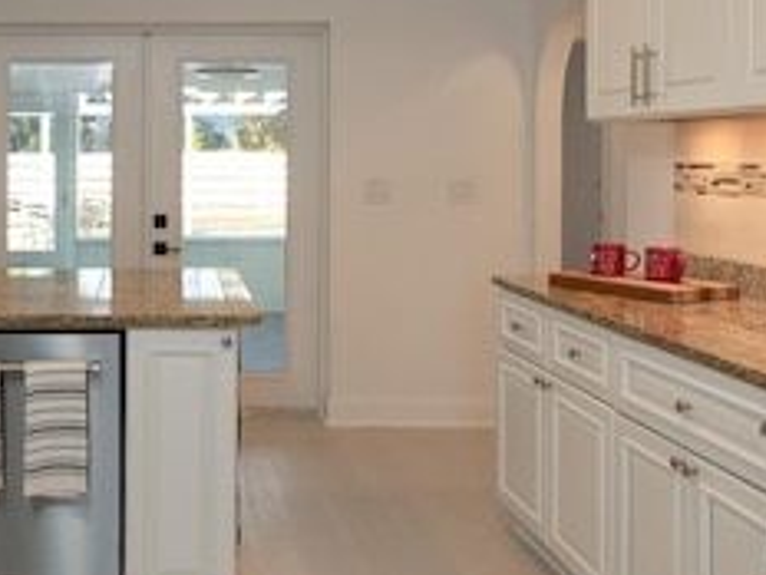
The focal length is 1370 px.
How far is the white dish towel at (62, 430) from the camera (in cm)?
345.3
